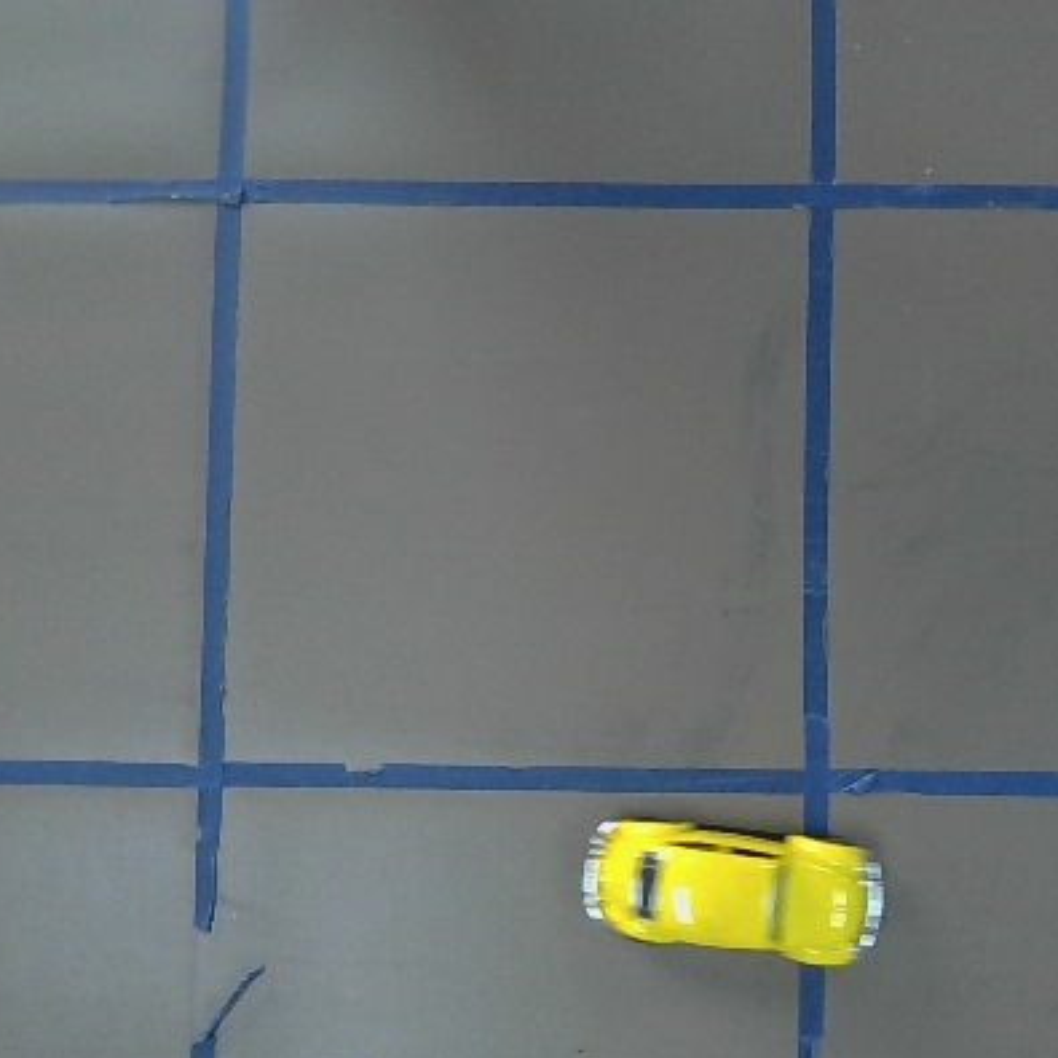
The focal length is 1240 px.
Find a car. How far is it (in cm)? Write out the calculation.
Pixel: (670, 882)
Edge pixels: (586, 869), (883, 910)
Size in pixels = √((883 − 586)² + (910 − 869)²) = 300 px
Real size ≈ 12.0 cm
Distance = focal length × real size ÷ size in pixels = 1240 × 12.0 ÷ 300 = 49.6 cm
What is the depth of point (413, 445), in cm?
50.8
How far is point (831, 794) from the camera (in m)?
0.504
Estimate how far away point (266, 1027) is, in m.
0.503
